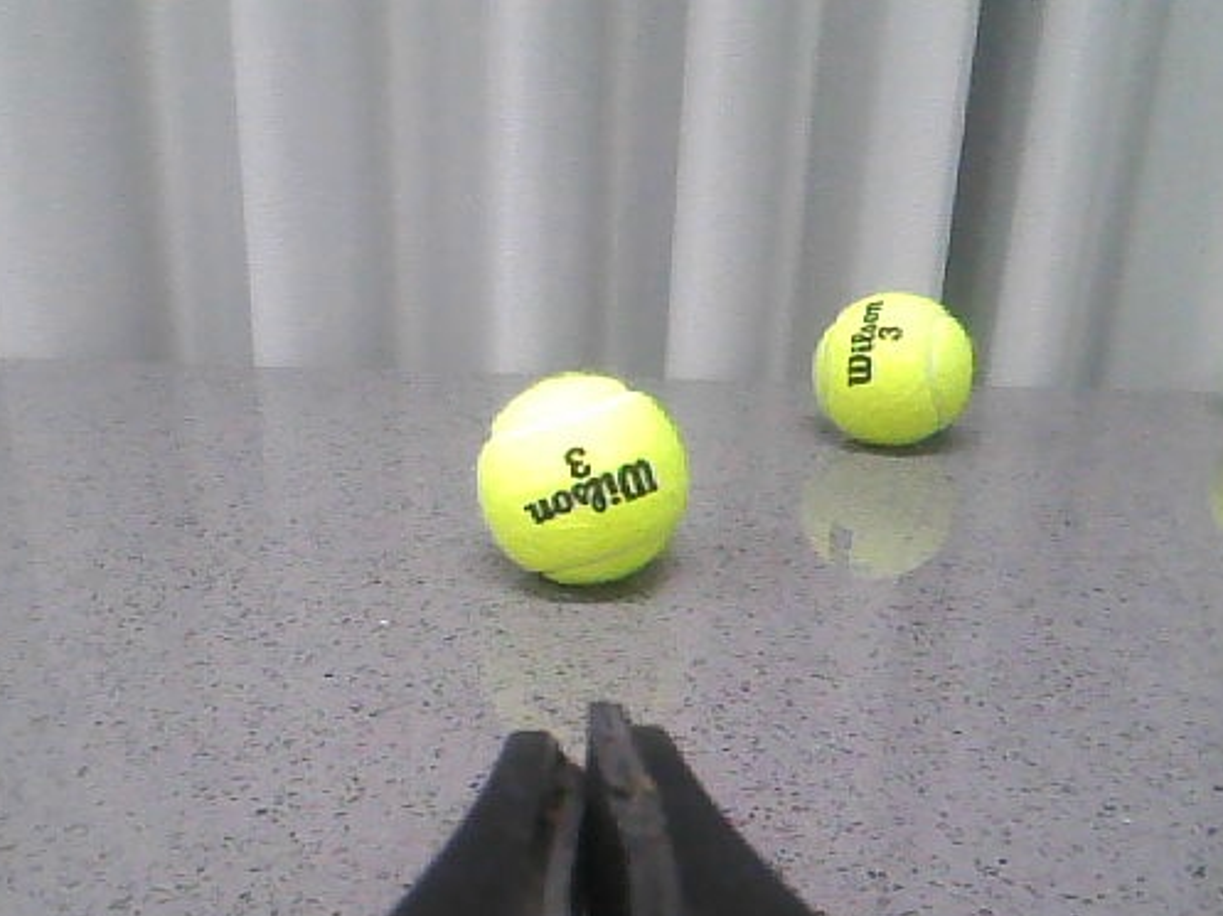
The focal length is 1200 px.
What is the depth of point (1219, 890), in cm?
25.7
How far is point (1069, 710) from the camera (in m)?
0.33
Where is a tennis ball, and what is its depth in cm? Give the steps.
Position in the image: (581, 459)
Edge pixels: (478, 478), (687, 478)
Span in pixels = 687 − 478 = 209 px
Real span ≈ 6.6 cm
Distance from the camera = focal length × real span / span in pixels = 1200 × 6.6 / 209 = 37.9 cm
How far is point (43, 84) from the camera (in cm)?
61.7
